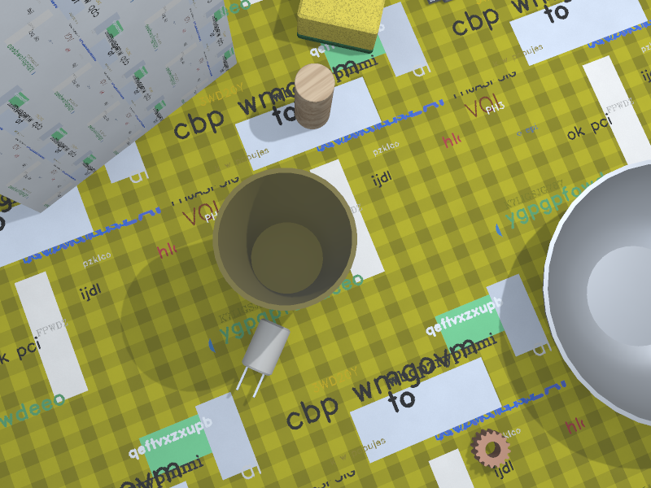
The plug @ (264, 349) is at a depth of 18.6in.
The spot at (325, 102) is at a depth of 18.1in.
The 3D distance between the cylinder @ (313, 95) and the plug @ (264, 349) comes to 6.9in.
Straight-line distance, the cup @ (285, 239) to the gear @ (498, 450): 8.4in.
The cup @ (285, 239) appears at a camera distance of 19.7in.
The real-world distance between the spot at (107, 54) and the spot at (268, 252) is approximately 7.1in.
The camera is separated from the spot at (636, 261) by 20.1in.
